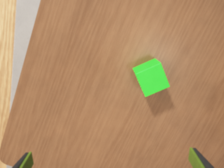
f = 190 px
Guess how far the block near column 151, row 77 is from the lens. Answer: approximately 239 mm
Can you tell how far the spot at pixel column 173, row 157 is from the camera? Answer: approximately 314 mm
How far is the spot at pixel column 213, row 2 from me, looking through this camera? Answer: approximately 245 mm
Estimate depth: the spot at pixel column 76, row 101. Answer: approximately 283 mm
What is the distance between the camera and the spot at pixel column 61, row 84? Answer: approximately 275 mm
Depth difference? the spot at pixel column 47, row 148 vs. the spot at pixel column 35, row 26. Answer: approximately 55 mm
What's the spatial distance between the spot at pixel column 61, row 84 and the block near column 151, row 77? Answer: approximately 126 mm
